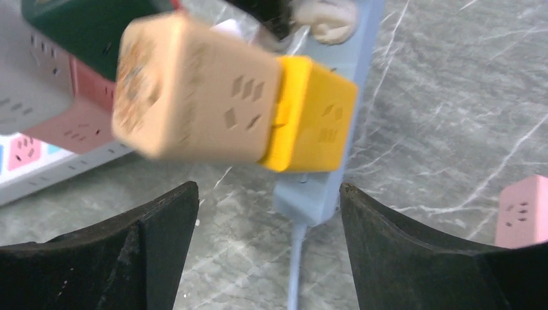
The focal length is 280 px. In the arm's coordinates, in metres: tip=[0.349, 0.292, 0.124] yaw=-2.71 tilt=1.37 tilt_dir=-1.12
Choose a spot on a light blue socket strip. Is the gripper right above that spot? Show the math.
Light blue socket strip: pixel (305, 200)
Spot straight below the gripper: (287, 234)
Offset right in the picture ≈ 0.018 m
Offset up in the picture ≈ 0.008 m
Picture right, in the arm's axes = (cos(yaw), sin(yaw)) = (cos(-2.71), sin(-2.71)) = (-0.908, -0.418)
Picture up, in the arm's axes = (-sin(yaw), cos(yaw)) = (0.418, -0.908)
Move = offset right × picture right + offset up × picture up = 0.018 × (-0.908, -0.418) + 0.008 × (0.418, -0.908) = (-0.013, -0.015) m
Goal = tip + move = (0.349, 0.292) + (-0.013, -0.015) = (0.336, 0.277) m
Distance to move = √((-0.013)² + (-0.015)²) = 0.01985 m
Lined up (within 0.02 m)? 0.01985 < 0.02, so yes
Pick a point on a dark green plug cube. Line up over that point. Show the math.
Dark green plug cube: pixel (84, 24)
Spot straight below the gripper: (287, 234)
Offset right in the picture ≈ -0.088 m
Offset up in the picture ≈ 0.070 m
Picture right, in the arm's axes = (cos(yaw), sin(yaw)) = (cos(-2.71), sin(-2.71)) = (-0.908, -0.418)
Picture up, in the arm's axes = (-sin(yaw), cos(yaw)) = (0.418, -0.908)
Move = offset right × picture right + offset up × picture up = -0.088 × (-0.908, -0.418) + 0.070 × (0.418, -0.908) = (0.109, -0.027) m
Goal = tip + move = (0.349, 0.292) + (0.109, -0.027) = (0.458, 0.265) m
Distance to move = √(0.109² + (-0.027)²) = 0.112 m
Lined up already (within 0.02 m)? 0.112 ≥ 0.02, so no
